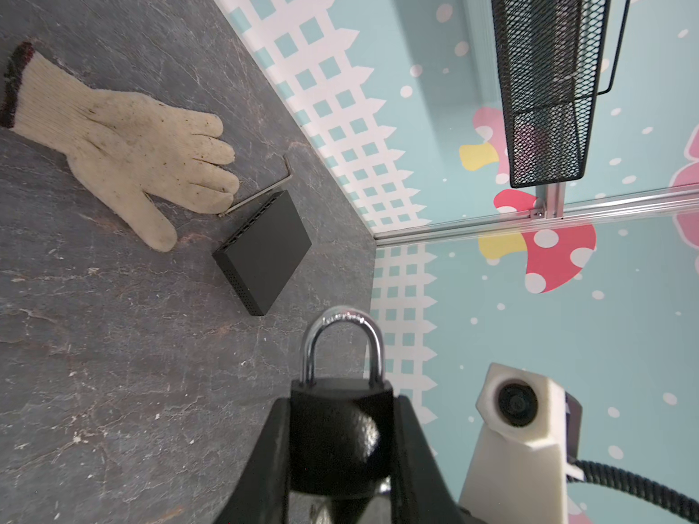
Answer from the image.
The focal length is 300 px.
The black box at (x=260, y=257) vs the padlock: which one is larger in actual size?
A) the black box B) the padlock
A
Which vertical direction in the frame gets the padlock over to the black box at (x=260, y=257)?
A) down B) up
B
Does moving the padlock to where the black box at (x=260, y=257) is mean moving it farther from the camera or closer to the camera?
A) farther B) closer
A
